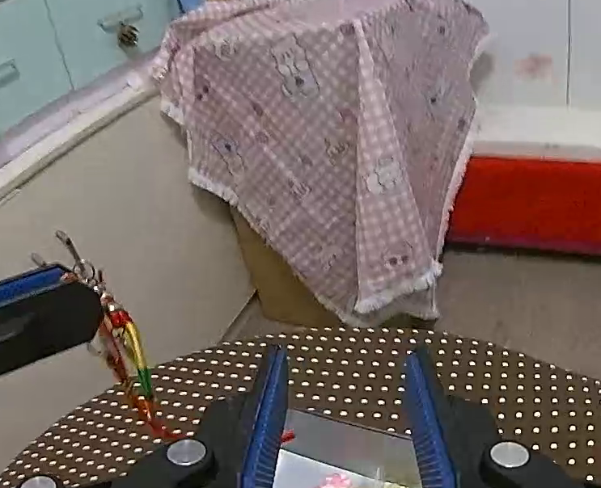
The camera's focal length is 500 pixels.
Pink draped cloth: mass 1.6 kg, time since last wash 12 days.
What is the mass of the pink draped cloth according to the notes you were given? The pink draped cloth has a mass of 1.6 kg.
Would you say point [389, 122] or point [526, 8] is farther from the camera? Point [526, 8]
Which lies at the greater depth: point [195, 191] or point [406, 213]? Point [195, 191]
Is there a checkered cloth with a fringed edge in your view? Yes, there is.
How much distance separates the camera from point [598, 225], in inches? 47.9 inches
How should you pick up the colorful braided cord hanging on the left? Pinch it gently, avoiding tangles.
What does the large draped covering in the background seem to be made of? It seems to be made of woven fabric.
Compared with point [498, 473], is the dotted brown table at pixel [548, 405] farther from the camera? Yes
